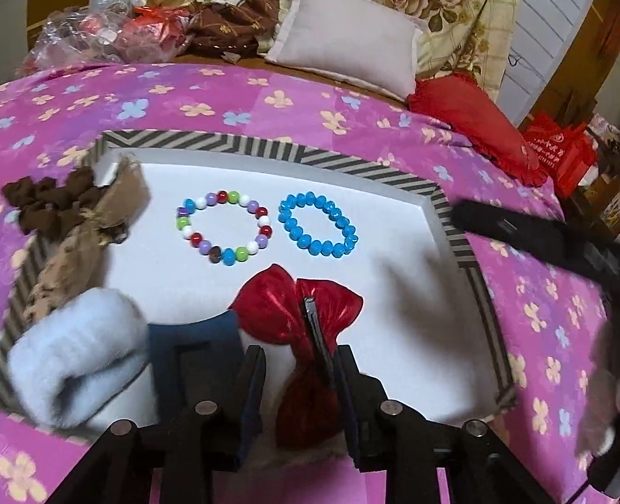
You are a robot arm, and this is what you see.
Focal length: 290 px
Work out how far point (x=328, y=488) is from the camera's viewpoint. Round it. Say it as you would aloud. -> twelve centimetres
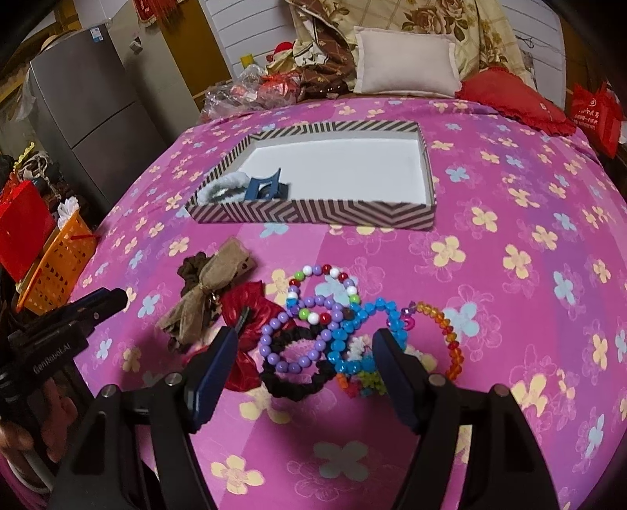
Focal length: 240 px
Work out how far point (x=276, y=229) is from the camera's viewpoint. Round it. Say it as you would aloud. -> twenty-eight centimetres
